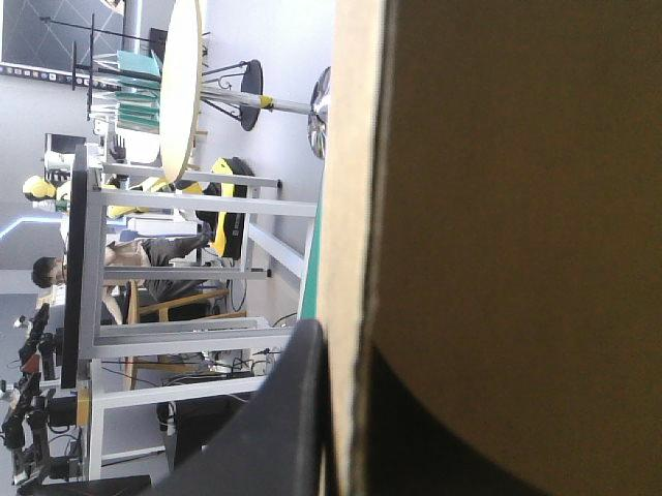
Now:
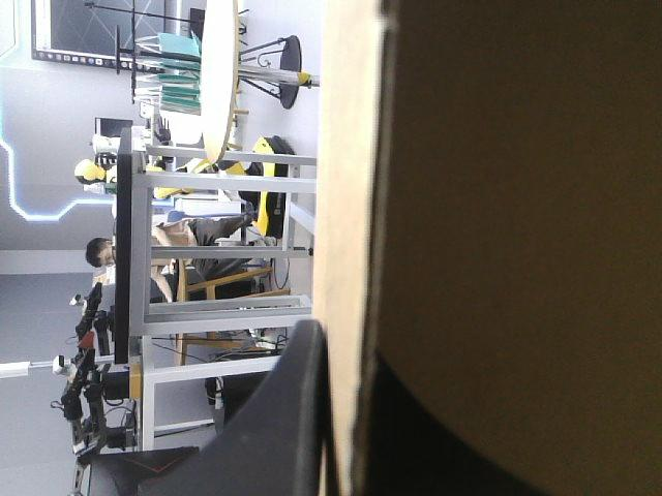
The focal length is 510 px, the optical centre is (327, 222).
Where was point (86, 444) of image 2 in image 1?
[27, 475]
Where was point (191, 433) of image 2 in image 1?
[141, 461]
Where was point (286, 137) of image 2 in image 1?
[245, 159]
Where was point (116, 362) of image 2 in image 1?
[63, 386]
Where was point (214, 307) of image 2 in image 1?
[167, 329]
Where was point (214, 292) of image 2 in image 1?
[167, 315]
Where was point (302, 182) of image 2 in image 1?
[262, 203]
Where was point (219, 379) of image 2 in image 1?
[172, 404]
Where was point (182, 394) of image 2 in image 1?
[132, 420]
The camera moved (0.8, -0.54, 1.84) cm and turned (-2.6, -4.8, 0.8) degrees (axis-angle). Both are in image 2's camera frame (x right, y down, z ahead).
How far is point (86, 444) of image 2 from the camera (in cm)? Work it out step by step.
In image 1: (27, 475)
Lens distortion: small
Without the rotation = (27, 475) rotated by (2.6, 4.8, -0.8) degrees = (90, 440)
Parallax in x = 90 - 86 = 4 px, too small to triangulate
Estimated depth ~ 181.0 cm
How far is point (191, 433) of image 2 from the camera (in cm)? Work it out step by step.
In image 1: (141, 461)
Lens distortion: small
Without the rotation = (141, 461) rotated by (2.6, 4.8, -0.8) degrees = (194, 430)
Parallax in x = 194 - 191 = 3 px, too small to triangulate
Estimated depth ~ 239.9 cm
